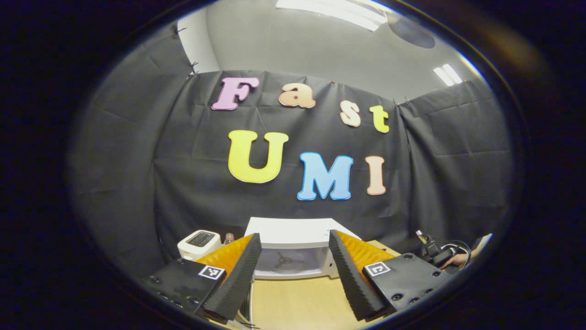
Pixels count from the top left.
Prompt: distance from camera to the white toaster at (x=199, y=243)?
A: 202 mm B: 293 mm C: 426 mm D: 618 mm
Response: C

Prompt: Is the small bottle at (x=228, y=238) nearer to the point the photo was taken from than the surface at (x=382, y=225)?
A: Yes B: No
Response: A

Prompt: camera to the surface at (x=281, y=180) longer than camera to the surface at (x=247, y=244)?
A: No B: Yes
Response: B

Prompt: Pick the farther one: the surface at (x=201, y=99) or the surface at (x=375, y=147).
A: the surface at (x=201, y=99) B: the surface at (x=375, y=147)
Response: B

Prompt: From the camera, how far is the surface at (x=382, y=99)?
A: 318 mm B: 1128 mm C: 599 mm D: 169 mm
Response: B

